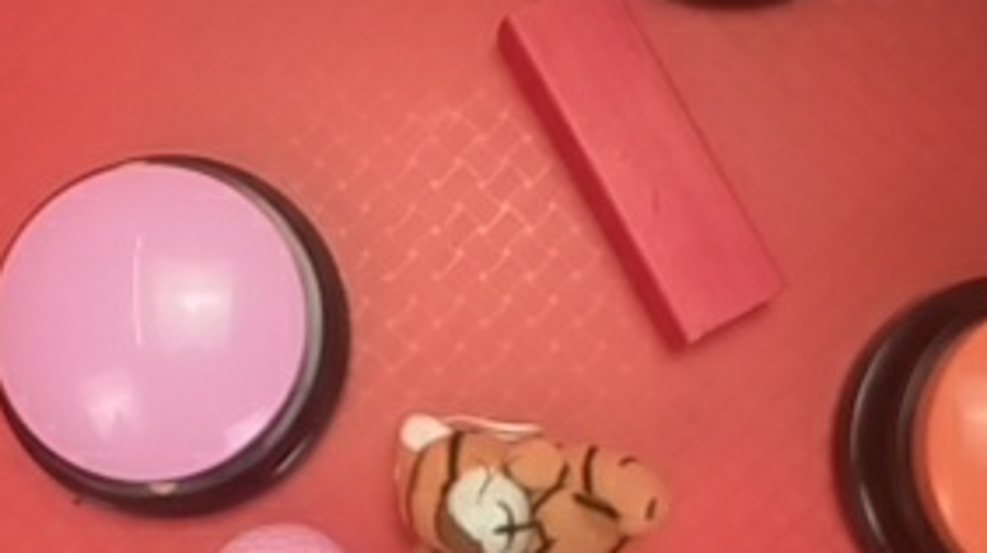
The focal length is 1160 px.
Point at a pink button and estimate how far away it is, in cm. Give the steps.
Position in the image: (162, 327)
Endpoints: (159, 159), (159, 509)
Size in the image = 509 - 159 = 350 px
True size ≈ 7.8 cm
Depth = focal length × true size / size in the image = 1160 × 7.8 / 350 = 25.9 cm
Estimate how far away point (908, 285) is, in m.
0.288
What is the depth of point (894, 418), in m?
0.261
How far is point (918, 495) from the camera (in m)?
0.255
